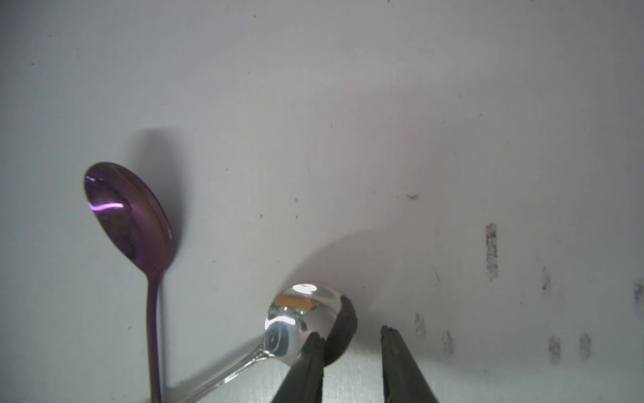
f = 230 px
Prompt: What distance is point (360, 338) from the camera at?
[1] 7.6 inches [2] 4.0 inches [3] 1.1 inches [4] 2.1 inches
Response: [2] 4.0 inches

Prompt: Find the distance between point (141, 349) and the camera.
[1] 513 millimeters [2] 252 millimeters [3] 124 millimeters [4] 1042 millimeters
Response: [3] 124 millimeters

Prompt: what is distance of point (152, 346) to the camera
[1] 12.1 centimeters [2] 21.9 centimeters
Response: [1] 12.1 centimeters

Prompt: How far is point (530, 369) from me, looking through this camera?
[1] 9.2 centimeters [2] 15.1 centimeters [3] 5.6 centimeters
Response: [1] 9.2 centimeters

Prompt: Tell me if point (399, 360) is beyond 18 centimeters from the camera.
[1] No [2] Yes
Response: [1] No

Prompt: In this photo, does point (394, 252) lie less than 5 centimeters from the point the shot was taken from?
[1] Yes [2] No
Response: [2] No

